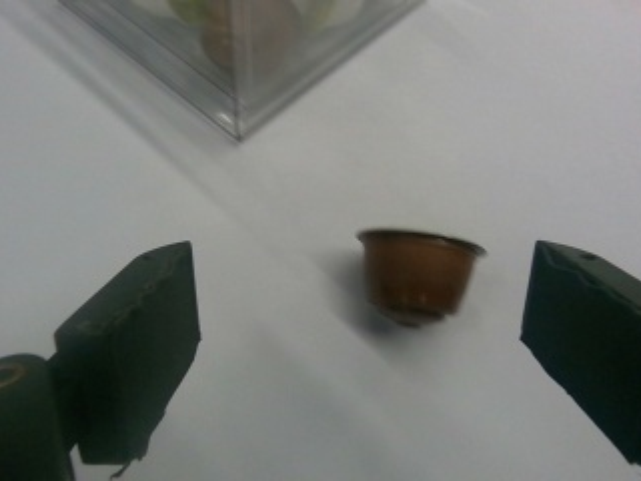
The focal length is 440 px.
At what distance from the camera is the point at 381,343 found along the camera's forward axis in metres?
0.19

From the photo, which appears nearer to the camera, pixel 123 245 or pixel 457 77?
pixel 123 245

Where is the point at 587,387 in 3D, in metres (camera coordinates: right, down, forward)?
(0.048, 0.027, 0.078)

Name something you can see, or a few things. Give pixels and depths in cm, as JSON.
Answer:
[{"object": "pod", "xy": [421, 273], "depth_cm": 16.5}]

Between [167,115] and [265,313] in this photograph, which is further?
[167,115]

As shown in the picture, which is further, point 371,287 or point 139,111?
point 139,111

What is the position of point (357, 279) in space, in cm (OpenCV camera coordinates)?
(1.7, 1.8, 20.3)

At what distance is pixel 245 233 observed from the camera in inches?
8.14

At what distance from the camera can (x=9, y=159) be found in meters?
0.21

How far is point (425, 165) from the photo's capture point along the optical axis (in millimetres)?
238

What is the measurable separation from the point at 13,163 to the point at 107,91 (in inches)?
2.40

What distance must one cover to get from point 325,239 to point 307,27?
0.10m

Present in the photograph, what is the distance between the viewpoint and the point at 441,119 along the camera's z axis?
0.837 ft

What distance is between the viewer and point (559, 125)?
0.26 m

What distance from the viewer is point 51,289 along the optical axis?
184 mm

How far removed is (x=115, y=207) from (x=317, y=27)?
0.13 m

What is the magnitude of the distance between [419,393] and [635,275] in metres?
0.14

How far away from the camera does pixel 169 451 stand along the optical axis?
161mm
